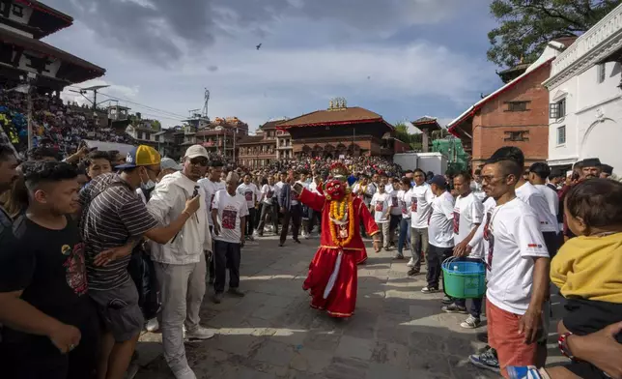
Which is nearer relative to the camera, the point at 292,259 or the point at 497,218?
the point at 497,218

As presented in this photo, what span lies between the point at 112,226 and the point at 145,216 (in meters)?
0.21

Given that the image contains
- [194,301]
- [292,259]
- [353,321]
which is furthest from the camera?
[292,259]

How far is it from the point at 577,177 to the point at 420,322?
14.1 feet

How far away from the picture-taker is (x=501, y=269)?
2.38 metres

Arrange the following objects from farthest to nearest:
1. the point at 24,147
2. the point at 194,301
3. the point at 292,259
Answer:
1. the point at 24,147
2. the point at 292,259
3. the point at 194,301

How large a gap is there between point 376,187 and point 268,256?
5.10 m

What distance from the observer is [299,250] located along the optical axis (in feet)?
25.8

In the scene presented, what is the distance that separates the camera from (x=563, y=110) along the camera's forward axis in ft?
55.8

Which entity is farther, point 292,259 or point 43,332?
point 292,259

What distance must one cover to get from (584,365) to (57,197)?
2826 mm

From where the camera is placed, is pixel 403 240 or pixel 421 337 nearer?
pixel 421 337

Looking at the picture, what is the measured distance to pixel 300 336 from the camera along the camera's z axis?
362 centimetres

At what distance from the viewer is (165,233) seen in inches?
95.0

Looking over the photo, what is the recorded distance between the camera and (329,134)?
3722 cm

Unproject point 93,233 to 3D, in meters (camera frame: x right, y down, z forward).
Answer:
(-1.50, 0.30, 2.18)

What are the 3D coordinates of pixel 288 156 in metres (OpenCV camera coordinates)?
(-3.44, -5.05, 47.88)

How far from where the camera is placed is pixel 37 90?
2456 centimetres

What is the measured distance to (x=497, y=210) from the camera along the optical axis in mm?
2469

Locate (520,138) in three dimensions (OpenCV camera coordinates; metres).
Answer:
(13.93, -3.38, 21.05)

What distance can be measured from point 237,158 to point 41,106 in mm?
33478

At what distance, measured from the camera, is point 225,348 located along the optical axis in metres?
3.32

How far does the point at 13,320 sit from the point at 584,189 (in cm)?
283
